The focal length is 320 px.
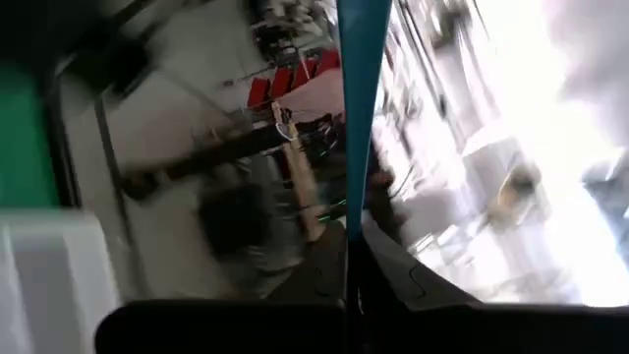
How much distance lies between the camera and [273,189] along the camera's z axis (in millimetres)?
2931

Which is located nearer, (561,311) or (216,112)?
(561,311)

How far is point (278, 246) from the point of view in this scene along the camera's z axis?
2.933 m

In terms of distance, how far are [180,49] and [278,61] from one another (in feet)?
3.374

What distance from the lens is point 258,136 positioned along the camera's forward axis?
297.9cm

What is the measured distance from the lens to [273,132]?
9.756ft

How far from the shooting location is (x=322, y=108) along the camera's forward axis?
308.6 centimetres

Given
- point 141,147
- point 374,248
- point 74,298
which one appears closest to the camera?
point 374,248

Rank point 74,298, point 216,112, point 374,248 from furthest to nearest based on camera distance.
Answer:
point 216,112, point 74,298, point 374,248

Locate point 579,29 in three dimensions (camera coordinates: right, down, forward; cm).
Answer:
(207.5, -117.1, 245.8)

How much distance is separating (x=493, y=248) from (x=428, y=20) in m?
2.141

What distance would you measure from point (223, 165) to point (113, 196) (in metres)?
1.235

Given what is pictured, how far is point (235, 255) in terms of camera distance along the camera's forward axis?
113.01 inches

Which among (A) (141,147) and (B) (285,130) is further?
(B) (285,130)

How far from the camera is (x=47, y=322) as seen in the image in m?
0.407

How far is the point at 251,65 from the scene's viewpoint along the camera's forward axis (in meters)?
3.464

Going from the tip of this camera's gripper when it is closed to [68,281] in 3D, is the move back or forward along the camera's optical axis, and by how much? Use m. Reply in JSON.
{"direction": "forward", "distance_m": 0.340}

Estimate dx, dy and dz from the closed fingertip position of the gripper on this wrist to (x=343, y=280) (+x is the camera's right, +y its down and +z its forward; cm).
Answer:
(-0.5, 0.3, -4.4)

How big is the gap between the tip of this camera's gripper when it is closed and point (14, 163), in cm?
54.4

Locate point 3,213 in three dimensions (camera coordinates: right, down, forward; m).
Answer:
(-0.401, 0.046, 0.404)

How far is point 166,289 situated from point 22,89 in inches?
68.66

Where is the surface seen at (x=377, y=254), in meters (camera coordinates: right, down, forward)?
(0.016, 0.019, 0.078)

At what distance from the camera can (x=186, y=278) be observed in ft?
7.154

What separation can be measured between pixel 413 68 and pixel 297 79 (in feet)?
3.847

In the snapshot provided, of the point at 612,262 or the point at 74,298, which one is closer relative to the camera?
the point at 74,298

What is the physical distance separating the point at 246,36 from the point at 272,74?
0.533 m

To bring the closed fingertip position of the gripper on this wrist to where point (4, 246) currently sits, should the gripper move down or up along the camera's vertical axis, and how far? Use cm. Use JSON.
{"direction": "down", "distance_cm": 5.8}
